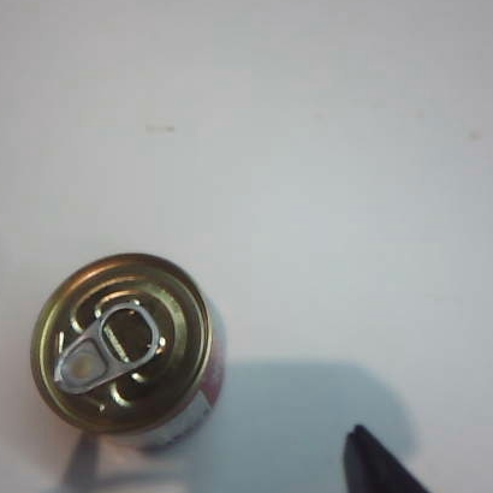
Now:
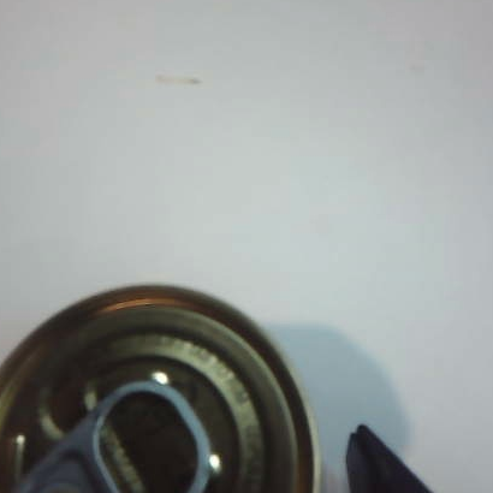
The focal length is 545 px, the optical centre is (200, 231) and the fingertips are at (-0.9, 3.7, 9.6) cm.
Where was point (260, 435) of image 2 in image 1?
[185, 327]
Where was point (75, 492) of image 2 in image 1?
[90, 357]
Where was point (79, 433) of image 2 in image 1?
[92, 328]
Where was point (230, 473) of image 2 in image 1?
[169, 345]
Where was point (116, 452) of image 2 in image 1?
[111, 338]
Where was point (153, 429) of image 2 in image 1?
[131, 327]
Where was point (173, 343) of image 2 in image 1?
[142, 284]
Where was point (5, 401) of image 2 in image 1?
[54, 312]
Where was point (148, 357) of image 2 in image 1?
[129, 292]
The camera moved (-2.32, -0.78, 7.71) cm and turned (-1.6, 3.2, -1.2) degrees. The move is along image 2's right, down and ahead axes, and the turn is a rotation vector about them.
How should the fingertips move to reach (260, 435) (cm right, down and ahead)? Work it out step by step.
Match in image 1: (185, 327)
Lens distortion: small
With the camera's turn undone = (185, 327) rotated by (1.6, -3.2, 1.2) degrees = (153, 311)
Shift in y = 311 - 435 = -124 px
Pixels from centre = 311 - 231 = 80 px
Depth = (focal length · move down - pixels from centre · move ahead) / shift = (545 · (-0.78) - 80 · 7.71) / (-124) = (-425.1 - 616.8) / (-124) = -1041.9 / (-124) = 8.4 cm
Right of the camera = (x - centre x) · depth / focal length = (260 - 200) · 8.4 / 545 = 0.9 cm
Down from the camera = (y - centre y) · depth / focal length = (435 - 231) · 8.4 / 545 = 3.1 cm
Offset = (right, down, depth) - fingertips = (0.9, 3.1, 8.4) - (-0.9, 3.7, 9.6) = (1.8, -0.6, -1.2) cm
Between the fingers? maybe
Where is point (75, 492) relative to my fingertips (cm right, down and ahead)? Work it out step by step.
Match in image 1: (90, 357)
Lens distortion: small
With the camera's turn undone = (90, 357) rotated by (1.6, -3.2, 1.2) degrees = (56, 340)
Shift in y = 340 - 492 = -152 px
Pixels from centre = 340 - 231 = 109 px
Depth = (focal length · move down - pixels from centre · move ahead) / shift = (545 · (-0.78) - 109 · 7.71) / (-152) = (-425.1 - 840.39) / (-152) = -1265.49 / (-152) = 8.3 cm
Right of the camera = (x - centre x) · depth / focal length = (75 - 200) · 8.3 / 545 = -1.9 cm
Down from the camera = (y - centre y) · depth / focal length = (492 - 231) · 8.3 / 545 = 4.0 cm
Offset = (right, down, depth) - fingertips = (-1.9, 4.0, 8.3) - (-0.9, 3.7, 9.6) = (-1.0, 0.3, -1.3) cm
Between the fingers? yes
